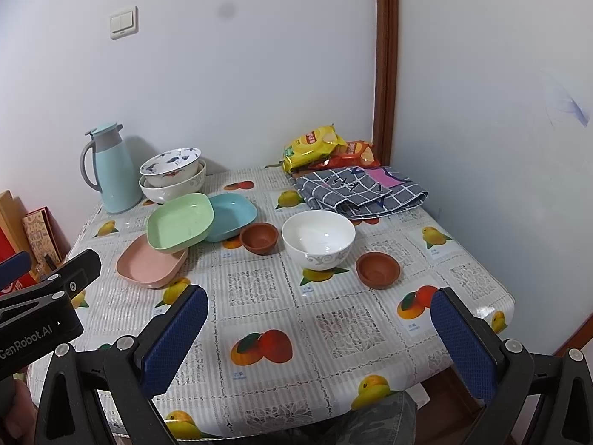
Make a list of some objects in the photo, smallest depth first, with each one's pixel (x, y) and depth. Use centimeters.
pink square plate: [140, 263], 41.7 cm
small brown clay bowl: [376, 270], 42.7 cm
green square plate: [179, 223], 47.6 cm
white bowl: [315, 240], 48.1 cm
small brown clay bowl: [258, 238], 49.0 cm
light blue thermos jug: [116, 176], 53.7 cm
blue square plate: [232, 212], 56.9 cm
white bowl: [193, 184], 59.4 cm
checkered cloth: [353, 192], 60.0 cm
white bowl: [170, 167], 67.4 cm
yellow chip bag: [318, 144], 69.8 cm
red snack bag: [360, 153], 71.3 cm

